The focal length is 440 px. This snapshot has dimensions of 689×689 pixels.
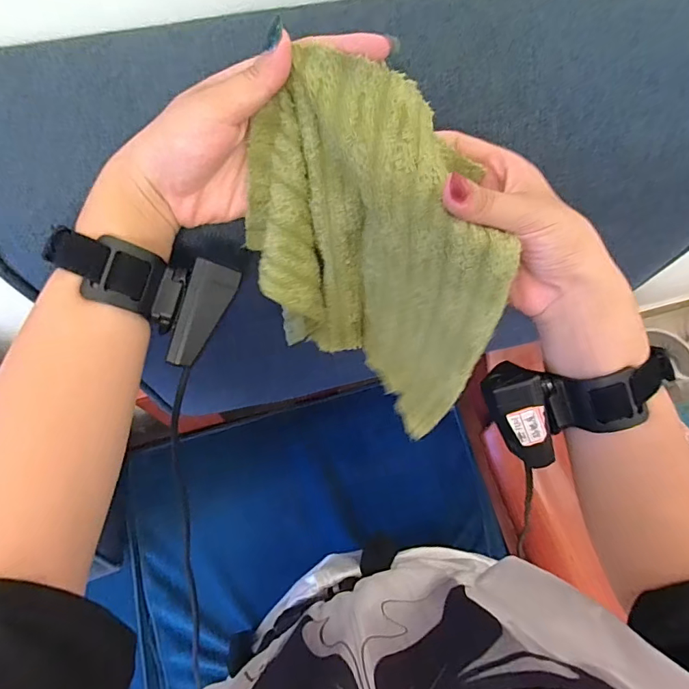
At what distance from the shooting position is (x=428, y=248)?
250mm

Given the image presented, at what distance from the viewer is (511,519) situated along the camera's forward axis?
2.579 ft

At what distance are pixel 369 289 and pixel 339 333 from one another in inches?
1.77

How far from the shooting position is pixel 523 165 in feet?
0.852

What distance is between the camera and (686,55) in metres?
0.313

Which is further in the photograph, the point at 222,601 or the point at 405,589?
the point at 222,601

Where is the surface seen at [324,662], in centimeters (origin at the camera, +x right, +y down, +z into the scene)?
(-1.2, 18.2, 25.5)

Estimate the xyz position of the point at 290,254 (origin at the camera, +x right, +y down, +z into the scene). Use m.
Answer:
(-0.033, -0.055, 0.274)

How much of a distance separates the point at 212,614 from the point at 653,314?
167.4 centimetres

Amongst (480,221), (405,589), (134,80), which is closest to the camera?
(480,221)

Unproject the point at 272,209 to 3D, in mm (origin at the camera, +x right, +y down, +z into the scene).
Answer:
(-42, -79, 260)

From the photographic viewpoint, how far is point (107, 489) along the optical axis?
255 millimetres

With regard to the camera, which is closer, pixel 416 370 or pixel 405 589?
pixel 416 370

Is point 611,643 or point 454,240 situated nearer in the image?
point 454,240

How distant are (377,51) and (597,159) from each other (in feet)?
0.678

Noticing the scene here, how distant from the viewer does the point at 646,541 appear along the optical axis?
0.914 feet

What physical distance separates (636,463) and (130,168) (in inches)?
13.37

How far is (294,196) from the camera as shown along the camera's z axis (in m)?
0.259

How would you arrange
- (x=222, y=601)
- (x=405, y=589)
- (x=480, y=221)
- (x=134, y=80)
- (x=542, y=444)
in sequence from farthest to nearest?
(x=222, y=601), (x=405, y=589), (x=542, y=444), (x=134, y=80), (x=480, y=221)

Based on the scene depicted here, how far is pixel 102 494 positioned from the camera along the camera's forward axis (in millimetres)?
251

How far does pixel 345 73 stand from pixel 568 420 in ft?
0.798

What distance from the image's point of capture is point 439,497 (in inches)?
34.80

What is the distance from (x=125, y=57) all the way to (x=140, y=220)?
0.100 m
